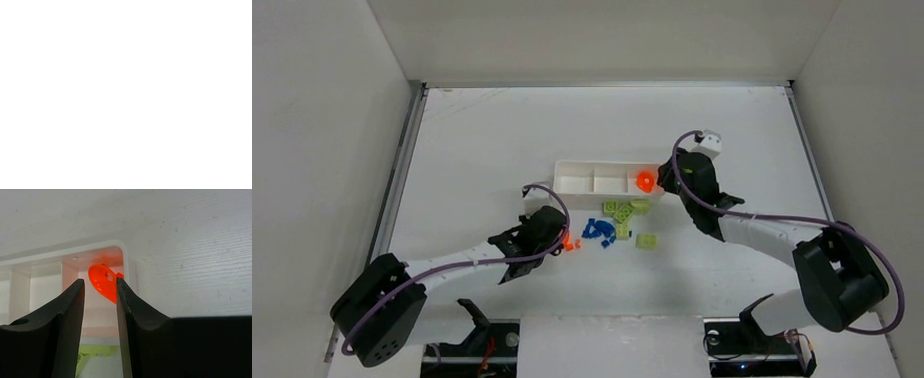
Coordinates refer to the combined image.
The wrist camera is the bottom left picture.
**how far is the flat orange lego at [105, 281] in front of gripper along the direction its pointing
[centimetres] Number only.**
5.4

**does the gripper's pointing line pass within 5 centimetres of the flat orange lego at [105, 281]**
no

